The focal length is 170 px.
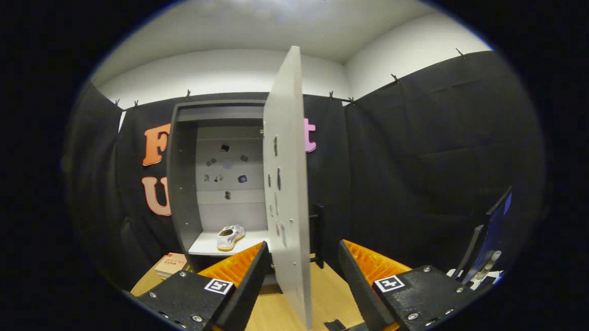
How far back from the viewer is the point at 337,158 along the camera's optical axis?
129.6 centimetres

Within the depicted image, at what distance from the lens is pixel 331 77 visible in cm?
175.6

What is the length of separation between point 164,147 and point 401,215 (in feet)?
5.378

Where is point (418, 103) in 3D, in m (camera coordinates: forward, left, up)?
(0.721, -0.715, 0.436)

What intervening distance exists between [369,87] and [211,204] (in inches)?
72.40

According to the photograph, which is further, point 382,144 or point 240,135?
point 382,144

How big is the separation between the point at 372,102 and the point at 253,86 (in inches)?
41.25

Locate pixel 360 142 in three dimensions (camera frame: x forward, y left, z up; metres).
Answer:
(1.235, -0.516, 0.211)

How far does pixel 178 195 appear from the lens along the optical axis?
1.632 ft

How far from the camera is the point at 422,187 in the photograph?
72.3cm

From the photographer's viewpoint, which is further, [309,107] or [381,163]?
[309,107]

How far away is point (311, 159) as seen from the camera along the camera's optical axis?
124.2cm

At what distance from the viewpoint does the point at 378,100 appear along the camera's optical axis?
1.031 metres

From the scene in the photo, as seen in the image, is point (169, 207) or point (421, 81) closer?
point (421, 81)

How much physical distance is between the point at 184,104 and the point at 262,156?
492 millimetres

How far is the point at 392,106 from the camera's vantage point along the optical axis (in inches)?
36.29

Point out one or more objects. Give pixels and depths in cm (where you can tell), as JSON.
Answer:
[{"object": "small box", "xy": [170, 264]}, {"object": "open cabinet door", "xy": [287, 188], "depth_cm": 24.3}, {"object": "white shoe", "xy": [230, 237], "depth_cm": 52.7}, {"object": "wooden floor", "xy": [274, 315]}, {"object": "bottom shelf", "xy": [206, 246], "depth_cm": 51.0}, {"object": "dark monitor", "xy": [493, 233]}]

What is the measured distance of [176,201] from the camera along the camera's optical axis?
1.527ft
